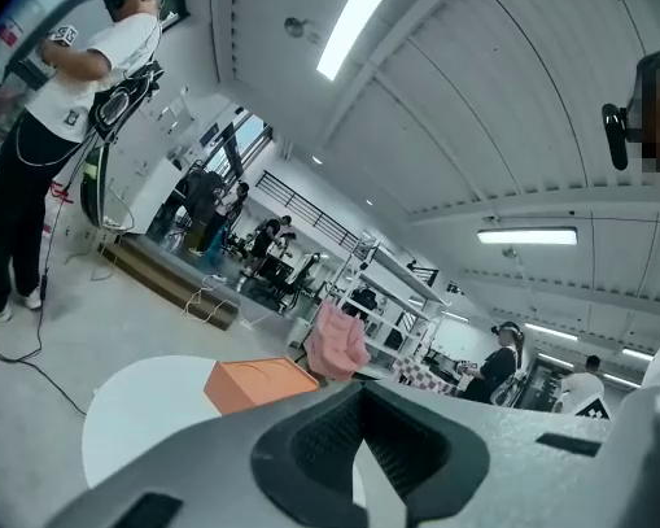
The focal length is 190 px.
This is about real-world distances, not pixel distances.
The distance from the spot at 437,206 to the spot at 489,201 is 0.95 m.
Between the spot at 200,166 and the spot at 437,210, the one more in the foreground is the spot at 437,210.
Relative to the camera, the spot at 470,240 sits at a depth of 2.89 m.
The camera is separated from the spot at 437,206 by 2.79 m.
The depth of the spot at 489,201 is 1.87 m.
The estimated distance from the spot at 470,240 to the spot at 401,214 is 1.33 m.
